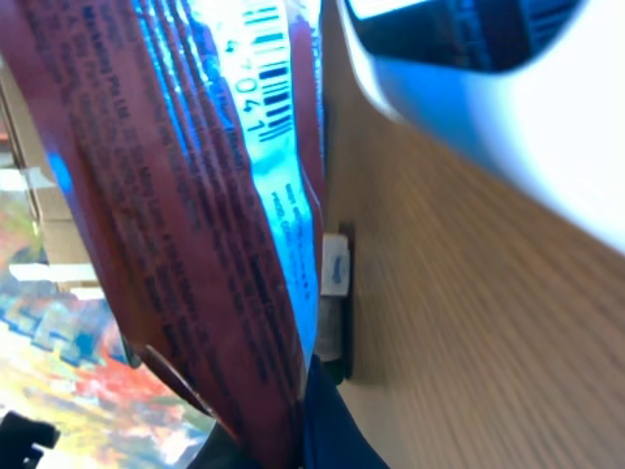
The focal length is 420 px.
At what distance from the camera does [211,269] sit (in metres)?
0.063

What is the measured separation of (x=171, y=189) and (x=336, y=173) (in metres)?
0.389

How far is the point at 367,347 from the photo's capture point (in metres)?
0.320

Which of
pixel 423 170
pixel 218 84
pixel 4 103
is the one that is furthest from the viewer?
pixel 4 103

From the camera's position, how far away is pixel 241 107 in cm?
6.2

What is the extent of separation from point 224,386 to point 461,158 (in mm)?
141

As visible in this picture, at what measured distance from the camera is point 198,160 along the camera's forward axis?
61 mm

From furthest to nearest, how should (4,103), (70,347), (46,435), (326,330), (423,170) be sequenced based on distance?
(70,347)
(4,103)
(46,435)
(326,330)
(423,170)

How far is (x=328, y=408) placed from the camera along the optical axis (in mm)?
72

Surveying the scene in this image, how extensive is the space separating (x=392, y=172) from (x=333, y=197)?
7.60 inches

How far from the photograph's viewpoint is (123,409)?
1305 mm

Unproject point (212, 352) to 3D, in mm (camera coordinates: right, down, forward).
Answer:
(-16, 18, 65)

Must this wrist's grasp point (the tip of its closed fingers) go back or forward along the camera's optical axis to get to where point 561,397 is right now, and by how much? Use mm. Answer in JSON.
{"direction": "forward", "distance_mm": 24}

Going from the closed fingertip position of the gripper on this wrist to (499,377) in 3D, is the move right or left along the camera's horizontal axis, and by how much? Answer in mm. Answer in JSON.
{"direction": "right", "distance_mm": 71}

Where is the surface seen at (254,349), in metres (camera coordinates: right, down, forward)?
(-0.009, 0.018, 0.067)

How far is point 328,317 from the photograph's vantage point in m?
0.394

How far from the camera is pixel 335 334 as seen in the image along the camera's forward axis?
0.393m

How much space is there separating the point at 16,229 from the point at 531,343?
44.40 inches

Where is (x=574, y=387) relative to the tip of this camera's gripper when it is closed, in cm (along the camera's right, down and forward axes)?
(7.5, 0.5, 1.9)

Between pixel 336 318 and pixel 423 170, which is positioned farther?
pixel 336 318

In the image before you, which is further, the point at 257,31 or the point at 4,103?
the point at 4,103

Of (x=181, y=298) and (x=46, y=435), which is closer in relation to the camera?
(x=181, y=298)

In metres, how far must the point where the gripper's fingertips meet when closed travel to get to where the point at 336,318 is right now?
0.305

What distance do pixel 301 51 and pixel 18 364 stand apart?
57.55 inches

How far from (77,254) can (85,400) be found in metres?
0.567

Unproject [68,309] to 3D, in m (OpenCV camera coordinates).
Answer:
(-0.660, 0.203, 1.083)

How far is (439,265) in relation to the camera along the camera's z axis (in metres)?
0.194
